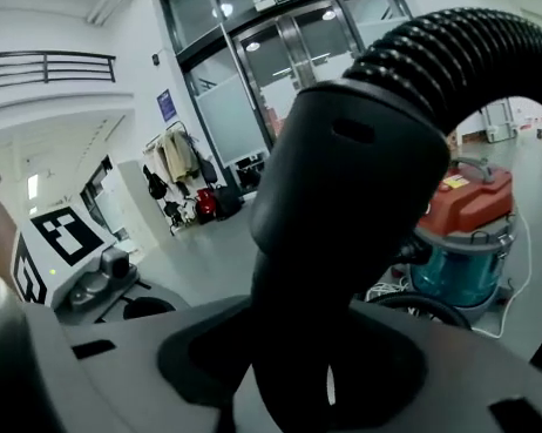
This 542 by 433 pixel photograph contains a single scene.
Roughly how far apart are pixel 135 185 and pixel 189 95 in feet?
6.036

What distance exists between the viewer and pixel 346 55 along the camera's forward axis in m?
1.788

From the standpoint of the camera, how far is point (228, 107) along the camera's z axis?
8.288ft

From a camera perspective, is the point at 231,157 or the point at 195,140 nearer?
the point at 195,140

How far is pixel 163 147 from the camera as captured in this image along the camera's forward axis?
2268 millimetres

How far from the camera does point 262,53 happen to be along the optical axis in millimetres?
2039

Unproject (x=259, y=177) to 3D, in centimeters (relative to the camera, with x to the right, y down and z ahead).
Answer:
(-19.8, -66.6, 303.3)

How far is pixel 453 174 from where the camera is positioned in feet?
1.069

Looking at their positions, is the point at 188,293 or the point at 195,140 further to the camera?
the point at 195,140

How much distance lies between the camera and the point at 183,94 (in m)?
2.322

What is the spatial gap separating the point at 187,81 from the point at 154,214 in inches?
94.40

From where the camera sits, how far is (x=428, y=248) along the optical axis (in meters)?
0.363

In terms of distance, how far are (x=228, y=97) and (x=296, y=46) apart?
1269 millimetres

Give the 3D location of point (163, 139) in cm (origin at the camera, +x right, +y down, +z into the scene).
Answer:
(-153.8, -107.2, 224.0)

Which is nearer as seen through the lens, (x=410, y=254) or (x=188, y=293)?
(x=410, y=254)

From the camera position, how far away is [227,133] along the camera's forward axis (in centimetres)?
272.7

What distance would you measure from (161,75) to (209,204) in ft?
7.288
